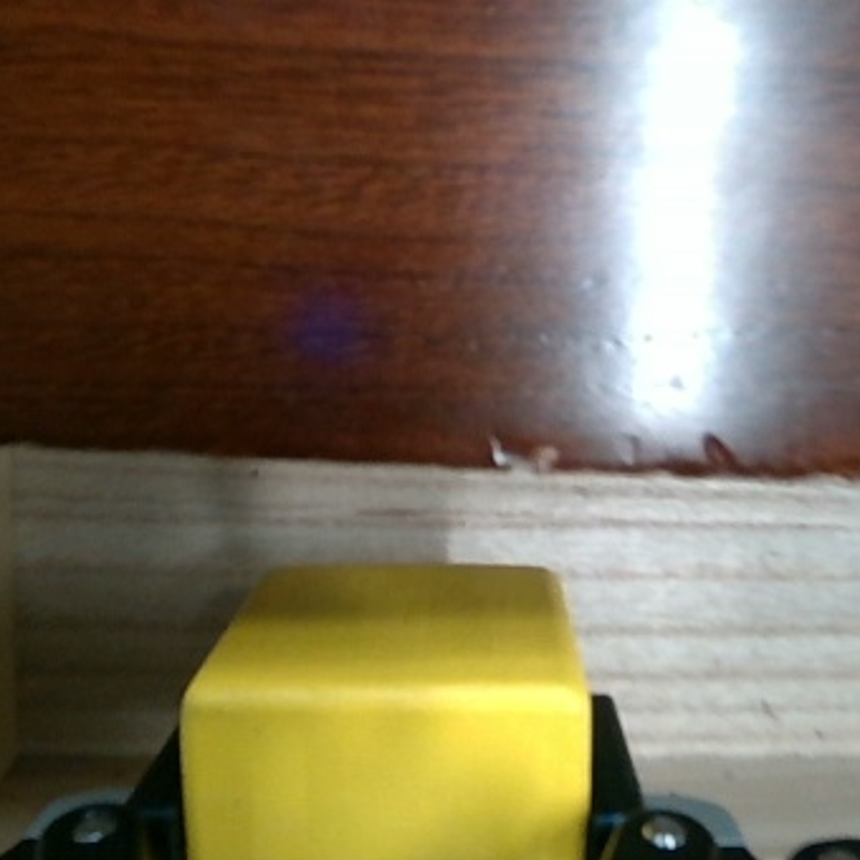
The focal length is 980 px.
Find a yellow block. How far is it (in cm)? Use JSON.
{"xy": [388, 717], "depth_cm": 11.7}
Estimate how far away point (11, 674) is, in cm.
20.1
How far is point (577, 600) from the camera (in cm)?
21.5
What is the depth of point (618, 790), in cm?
12.6
